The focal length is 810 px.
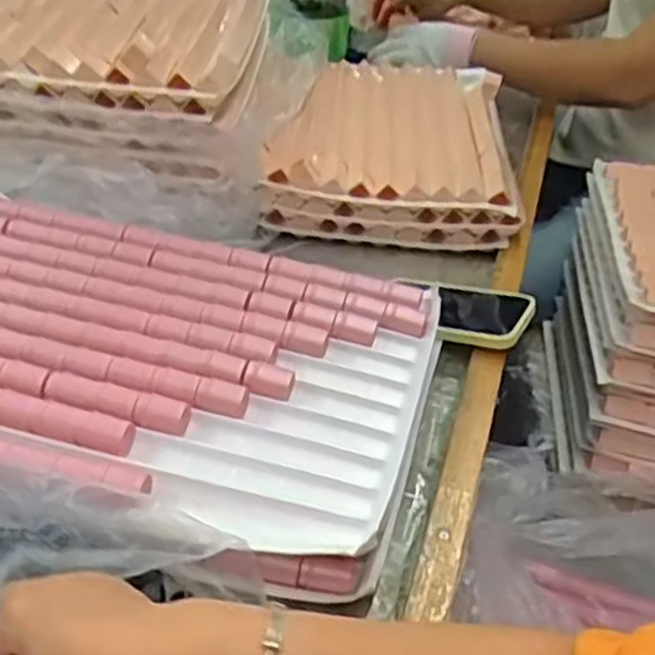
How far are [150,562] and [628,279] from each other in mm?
565

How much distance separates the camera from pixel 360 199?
86.7 cm

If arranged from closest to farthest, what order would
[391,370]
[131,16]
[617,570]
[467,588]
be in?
1. [391,370]
2. [467,588]
3. [617,570]
4. [131,16]

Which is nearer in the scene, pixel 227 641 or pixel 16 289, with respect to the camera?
pixel 227 641

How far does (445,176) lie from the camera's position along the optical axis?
0.959 meters

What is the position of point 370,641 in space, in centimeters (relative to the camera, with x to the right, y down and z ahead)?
(2.1, 15.0, 37.5)

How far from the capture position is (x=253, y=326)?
642mm

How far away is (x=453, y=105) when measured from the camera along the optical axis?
1.046 meters

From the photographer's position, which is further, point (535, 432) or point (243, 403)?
point (535, 432)

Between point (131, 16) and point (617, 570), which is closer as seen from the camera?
point (617, 570)

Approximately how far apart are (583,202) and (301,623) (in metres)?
0.809

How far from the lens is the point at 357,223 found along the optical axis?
882 millimetres

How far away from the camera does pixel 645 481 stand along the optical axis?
887 mm

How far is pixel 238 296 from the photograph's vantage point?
2.193 ft

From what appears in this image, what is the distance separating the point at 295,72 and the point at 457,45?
0.999 ft

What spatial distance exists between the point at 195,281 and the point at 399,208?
0.280 meters

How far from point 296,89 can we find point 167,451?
0.617 metres

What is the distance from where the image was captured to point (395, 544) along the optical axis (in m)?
0.567

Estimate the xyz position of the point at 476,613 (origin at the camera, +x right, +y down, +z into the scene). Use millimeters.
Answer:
(138, 266, 737)

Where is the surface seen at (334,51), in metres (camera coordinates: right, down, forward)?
(0.009, -0.379, 1.167)

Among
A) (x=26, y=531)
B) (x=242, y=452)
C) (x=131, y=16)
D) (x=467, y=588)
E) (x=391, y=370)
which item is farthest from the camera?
(x=131, y=16)

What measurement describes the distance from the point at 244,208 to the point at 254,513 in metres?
0.400

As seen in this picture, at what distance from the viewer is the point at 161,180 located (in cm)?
83.0
